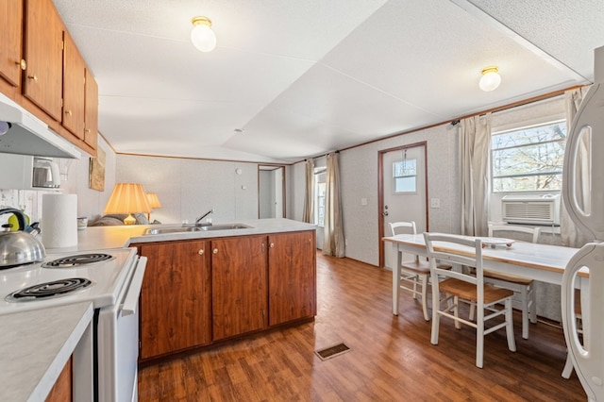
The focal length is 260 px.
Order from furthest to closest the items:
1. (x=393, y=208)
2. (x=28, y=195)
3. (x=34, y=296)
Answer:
1. (x=393, y=208)
2. (x=28, y=195)
3. (x=34, y=296)

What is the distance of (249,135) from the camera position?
4.65 m

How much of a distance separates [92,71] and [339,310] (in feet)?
9.94

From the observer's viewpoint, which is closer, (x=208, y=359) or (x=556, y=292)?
(x=208, y=359)

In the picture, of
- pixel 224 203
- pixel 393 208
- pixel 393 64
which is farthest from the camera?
pixel 224 203

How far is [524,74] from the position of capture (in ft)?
7.04

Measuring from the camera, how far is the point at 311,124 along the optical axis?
3.71 m

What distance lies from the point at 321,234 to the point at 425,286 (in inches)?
137

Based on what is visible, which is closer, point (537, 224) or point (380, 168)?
point (537, 224)

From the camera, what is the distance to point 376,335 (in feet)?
7.11

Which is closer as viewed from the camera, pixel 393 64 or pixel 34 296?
pixel 34 296

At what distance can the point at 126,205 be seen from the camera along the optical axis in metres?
2.67

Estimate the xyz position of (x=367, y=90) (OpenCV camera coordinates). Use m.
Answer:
(0.66, -1.11, 2.60)

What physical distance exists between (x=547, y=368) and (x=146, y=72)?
3.69 metres

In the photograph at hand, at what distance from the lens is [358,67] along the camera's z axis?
221 cm

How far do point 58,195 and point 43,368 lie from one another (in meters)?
1.37

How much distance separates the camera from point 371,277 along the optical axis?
12.1 feet

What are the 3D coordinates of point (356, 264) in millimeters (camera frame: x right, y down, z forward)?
(929, 1090, 4434)

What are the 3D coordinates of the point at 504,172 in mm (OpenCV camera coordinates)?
(2191, -311, 2803)

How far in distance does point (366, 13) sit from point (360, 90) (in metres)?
1.01

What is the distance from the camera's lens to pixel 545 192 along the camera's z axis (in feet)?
8.25

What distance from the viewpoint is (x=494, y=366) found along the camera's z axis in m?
1.75

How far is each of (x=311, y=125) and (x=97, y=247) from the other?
297 centimetres
